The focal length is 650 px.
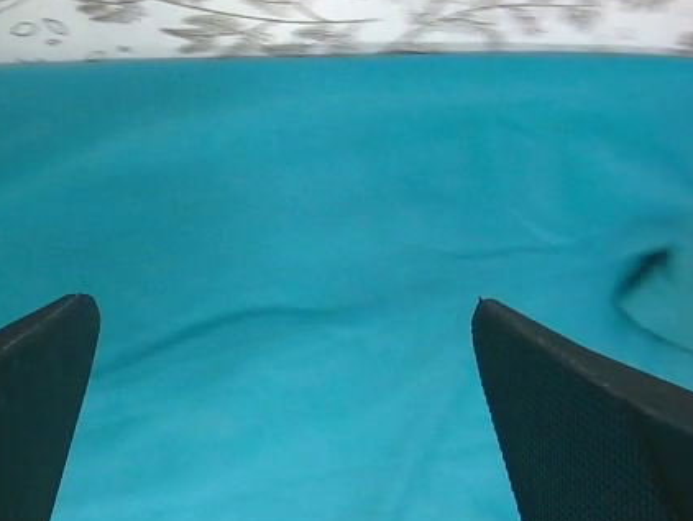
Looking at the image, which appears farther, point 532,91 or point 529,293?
point 529,293

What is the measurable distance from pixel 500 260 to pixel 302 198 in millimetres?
111

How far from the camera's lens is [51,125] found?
0.187m

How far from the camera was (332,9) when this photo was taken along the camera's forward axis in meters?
0.221

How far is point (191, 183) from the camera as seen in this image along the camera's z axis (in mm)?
217

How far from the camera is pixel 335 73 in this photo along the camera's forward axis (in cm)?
23.0

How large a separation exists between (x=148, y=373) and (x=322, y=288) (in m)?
0.074

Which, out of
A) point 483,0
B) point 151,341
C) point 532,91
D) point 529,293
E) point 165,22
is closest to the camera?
point 165,22

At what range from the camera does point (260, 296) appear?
245mm

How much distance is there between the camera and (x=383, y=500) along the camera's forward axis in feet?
1.097

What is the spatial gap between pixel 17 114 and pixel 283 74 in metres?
0.088

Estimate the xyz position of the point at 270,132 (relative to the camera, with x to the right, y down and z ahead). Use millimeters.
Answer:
(-27, -45, 225)

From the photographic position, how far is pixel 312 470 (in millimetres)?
301

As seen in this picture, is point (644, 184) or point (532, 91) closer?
point (532, 91)

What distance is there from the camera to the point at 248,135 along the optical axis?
22.2 centimetres

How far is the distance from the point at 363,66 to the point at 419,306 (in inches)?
4.33

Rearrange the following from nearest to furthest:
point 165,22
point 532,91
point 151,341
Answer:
point 165,22, point 151,341, point 532,91

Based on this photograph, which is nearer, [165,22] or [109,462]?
[165,22]

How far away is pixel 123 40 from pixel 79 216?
0.190ft

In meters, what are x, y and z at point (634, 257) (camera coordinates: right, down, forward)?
(0.153, -0.002, 0.358)

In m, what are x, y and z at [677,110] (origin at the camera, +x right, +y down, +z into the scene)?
(0.163, -0.074, 0.330)

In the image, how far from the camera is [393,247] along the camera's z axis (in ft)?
0.884

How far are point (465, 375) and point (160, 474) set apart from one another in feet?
0.505
